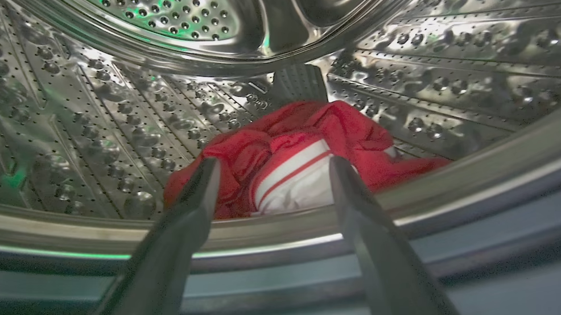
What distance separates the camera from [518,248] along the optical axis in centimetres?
11.0

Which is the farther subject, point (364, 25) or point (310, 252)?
point (364, 25)

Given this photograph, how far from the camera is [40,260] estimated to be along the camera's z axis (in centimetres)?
12.5

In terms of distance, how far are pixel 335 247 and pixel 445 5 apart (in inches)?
11.62

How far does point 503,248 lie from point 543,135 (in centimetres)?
5.5

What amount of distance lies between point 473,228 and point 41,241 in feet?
0.649

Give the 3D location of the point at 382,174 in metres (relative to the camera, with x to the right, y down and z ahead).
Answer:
(0.071, 0.012, 0.197)

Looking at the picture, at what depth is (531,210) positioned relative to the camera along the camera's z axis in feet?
0.369

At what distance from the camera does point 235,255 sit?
5.99 inches

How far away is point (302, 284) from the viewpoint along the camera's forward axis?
0.145m

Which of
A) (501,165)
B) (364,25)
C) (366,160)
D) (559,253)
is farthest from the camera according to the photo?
(364,25)

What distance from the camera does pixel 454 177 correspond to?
5.63 inches

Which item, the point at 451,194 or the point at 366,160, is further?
the point at 366,160

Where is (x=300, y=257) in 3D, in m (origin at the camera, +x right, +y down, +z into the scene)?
(0.010, 0.054, 0.151)

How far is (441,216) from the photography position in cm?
13.4

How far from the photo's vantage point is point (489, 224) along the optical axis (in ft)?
0.395

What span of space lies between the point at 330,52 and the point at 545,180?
30.6cm
